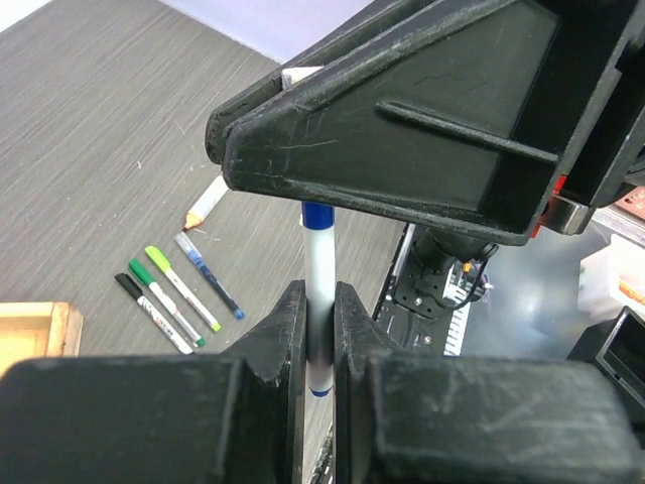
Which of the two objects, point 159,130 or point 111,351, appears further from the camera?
point 159,130

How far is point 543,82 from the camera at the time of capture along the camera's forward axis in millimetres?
100

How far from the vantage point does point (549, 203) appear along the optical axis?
114 millimetres

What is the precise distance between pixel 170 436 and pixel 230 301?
491 mm

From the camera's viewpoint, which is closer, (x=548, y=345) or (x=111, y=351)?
(x=111, y=351)

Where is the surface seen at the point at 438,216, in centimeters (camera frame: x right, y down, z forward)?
(2.9, -0.7, 10.0)

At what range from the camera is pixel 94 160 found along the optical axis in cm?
55.1

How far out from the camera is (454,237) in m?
0.51

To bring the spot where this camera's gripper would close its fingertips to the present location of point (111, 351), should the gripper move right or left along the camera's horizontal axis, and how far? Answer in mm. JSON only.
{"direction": "left", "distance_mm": 240}

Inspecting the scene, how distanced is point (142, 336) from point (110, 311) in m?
0.05

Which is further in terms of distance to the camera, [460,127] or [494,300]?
[494,300]

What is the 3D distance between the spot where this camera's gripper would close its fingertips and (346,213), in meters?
0.48

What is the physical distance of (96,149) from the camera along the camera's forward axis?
561 mm

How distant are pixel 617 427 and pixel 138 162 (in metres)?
0.62

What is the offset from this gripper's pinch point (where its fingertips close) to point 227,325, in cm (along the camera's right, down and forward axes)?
(-11.8, 8.6, 34.8)

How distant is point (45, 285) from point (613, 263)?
0.80 meters

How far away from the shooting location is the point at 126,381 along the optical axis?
0.109 feet

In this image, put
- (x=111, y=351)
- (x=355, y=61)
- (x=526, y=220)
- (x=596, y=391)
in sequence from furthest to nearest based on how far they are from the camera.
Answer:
(x=111, y=351) → (x=526, y=220) → (x=355, y=61) → (x=596, y=391)

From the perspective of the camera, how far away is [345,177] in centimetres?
9.0

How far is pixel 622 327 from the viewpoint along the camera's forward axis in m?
0.56

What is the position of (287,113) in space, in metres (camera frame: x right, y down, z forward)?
(-0.007, -0.026, 0.078)

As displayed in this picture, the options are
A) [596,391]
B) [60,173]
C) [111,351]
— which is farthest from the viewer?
[60,173]

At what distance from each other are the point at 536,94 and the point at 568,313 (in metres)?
0.66

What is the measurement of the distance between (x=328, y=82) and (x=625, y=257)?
755 millimetres

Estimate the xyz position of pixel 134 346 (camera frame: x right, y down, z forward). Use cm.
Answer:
(-22.0, 12.0, 46.0)

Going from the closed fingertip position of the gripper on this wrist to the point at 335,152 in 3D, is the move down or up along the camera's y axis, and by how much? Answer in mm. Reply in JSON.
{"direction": "up", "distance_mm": 37}

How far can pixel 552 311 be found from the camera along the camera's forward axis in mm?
636
